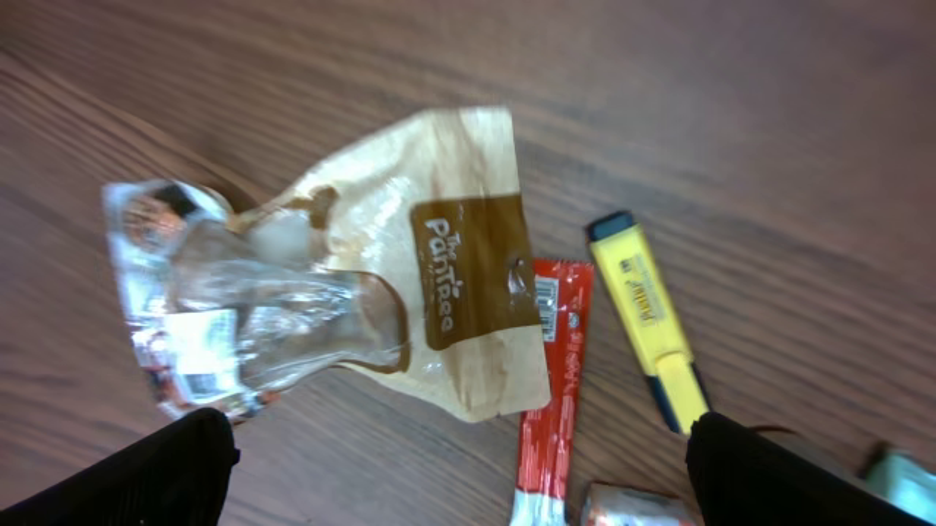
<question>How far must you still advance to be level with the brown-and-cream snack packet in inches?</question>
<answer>5.7</answer>
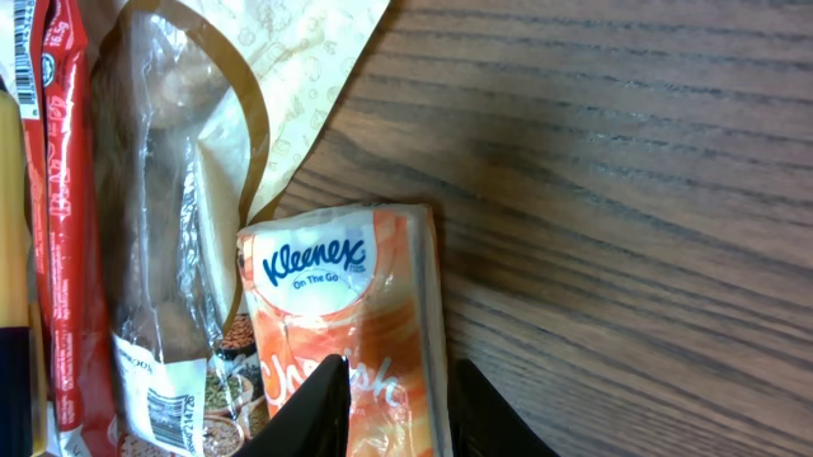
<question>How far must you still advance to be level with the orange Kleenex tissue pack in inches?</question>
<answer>0.6</answer>
